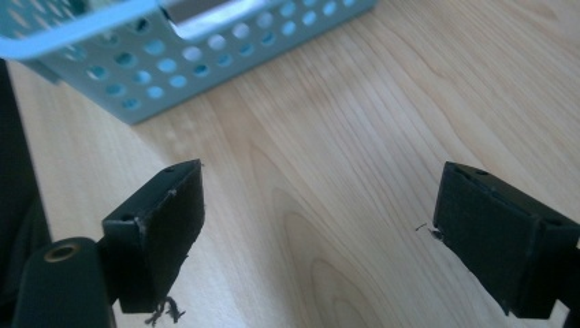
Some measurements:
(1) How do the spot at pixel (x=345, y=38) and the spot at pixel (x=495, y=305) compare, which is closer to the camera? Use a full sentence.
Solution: Between the spot at pixel (x=495, y=305) and the spot at pixel (x=345, y=38), the nearer to the camera turns out to be the spot at pixel (x=495, y=305).
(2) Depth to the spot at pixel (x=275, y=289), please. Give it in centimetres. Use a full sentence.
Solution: The spot at pixel (x=275, y=289) lies at roughly 15.5cm from the camera.
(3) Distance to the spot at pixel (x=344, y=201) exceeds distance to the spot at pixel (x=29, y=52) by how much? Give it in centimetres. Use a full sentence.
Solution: The front-to-back separation from the spot at pixel (x=29, y=52) back to the spot at pixel (x=344, y=201) is 5.7cm.
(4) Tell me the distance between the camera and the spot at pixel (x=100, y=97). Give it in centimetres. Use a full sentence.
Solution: Looking through the camera, the spot at pixel (x=100, y=97) is about 15.6cm away.
